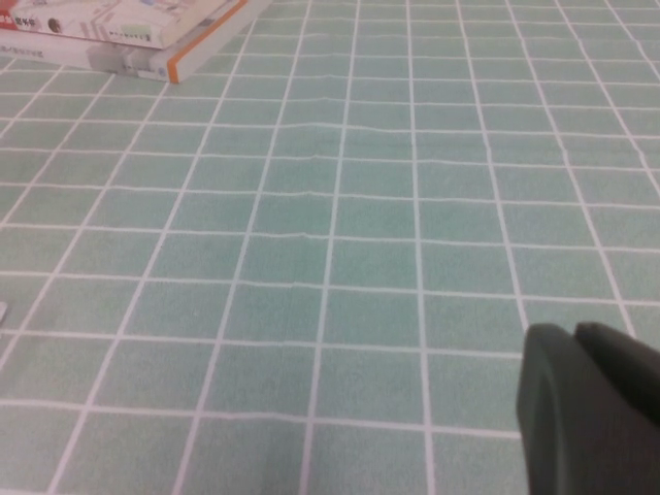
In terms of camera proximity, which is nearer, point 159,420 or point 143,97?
point 159,420

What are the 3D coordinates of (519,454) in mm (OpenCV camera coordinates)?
(76, 77, 243)

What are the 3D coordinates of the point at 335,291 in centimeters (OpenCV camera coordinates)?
(0.7, 1.9, 31.3)

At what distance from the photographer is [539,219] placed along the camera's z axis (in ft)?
1.16

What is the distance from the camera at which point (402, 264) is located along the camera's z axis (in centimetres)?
32.7

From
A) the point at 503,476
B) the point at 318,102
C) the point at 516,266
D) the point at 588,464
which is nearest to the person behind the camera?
the point at 588,464

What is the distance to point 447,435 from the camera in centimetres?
24.9

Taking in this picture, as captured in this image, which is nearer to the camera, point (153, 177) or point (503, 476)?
point (503, 476)

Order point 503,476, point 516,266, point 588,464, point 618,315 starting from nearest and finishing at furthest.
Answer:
point 588,464, point 503,476, point 618,315, point 516,266

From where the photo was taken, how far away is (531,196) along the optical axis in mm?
369

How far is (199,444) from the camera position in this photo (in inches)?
9.83

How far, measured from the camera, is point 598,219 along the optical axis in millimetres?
351

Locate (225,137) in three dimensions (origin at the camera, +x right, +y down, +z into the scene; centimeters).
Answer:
(-6.6, -8.1, 43.0)

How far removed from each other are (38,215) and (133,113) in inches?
4.91

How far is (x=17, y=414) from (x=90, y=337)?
0.150 feet

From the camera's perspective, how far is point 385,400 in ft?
0.86

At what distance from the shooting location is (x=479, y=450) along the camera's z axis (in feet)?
0.80

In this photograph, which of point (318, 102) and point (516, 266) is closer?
point (516, 266)

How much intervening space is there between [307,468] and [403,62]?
0.37m

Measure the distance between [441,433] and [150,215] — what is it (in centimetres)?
21.1

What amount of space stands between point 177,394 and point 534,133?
293 millimetres

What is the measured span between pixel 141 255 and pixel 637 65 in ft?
1.34

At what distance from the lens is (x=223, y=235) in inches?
13.74
